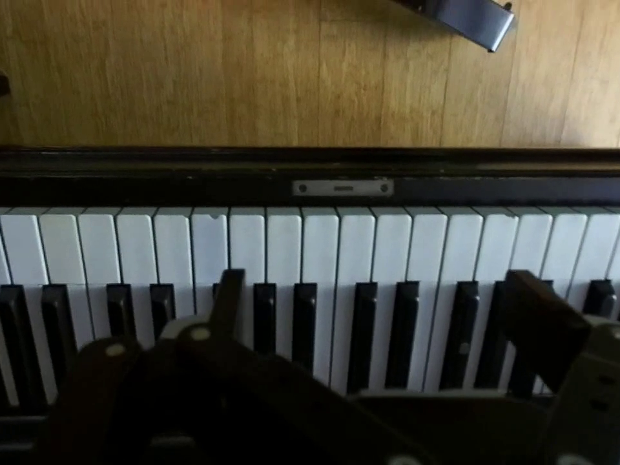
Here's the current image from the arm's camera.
The additional distance from the camera to point (513, 283), beyond point (465, 445), is 7.1 centimetres.
The direct distance between point (513, 283) and point (246, 131) works out to 90.4 centimetres.
Between point (211, 196) and point (576, 113), the nearer to the camera turns out to be point (211, 196).
The range from the camera to point (511, 274) is 15.6 centimetres.
The camera sees point (619, 65) at a depth of 104.4 centimetres.
Seen from the camera, point (246, 131) lies at a depth of 100.6 centimetres.
